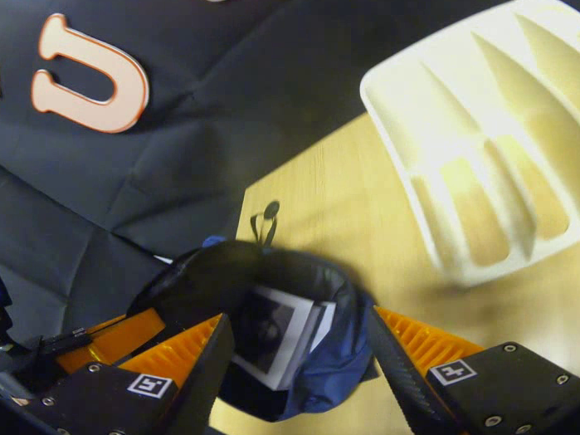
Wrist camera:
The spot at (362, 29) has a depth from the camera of 29.2 cm.
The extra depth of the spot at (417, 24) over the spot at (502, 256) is 4.8 cm.
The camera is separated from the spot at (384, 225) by 36.8 cm.
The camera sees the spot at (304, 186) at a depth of 55.9 cm.
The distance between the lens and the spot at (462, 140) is 29.2 cm.
